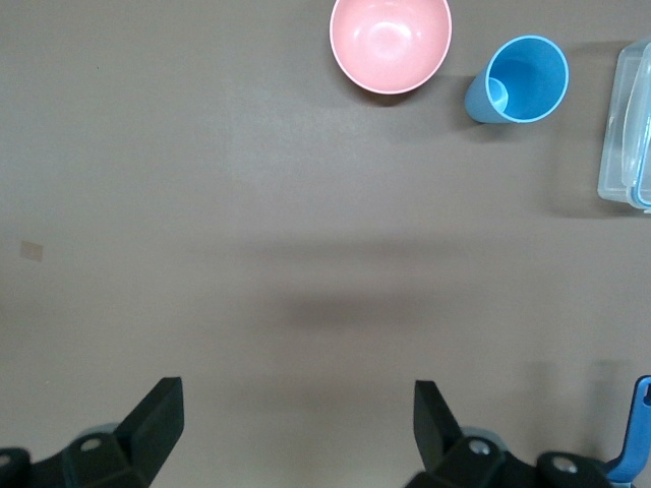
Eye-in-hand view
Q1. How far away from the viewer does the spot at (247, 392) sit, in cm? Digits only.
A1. 56.7

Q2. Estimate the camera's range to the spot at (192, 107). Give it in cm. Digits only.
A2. 49.9

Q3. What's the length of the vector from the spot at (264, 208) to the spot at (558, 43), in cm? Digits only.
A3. 42.3

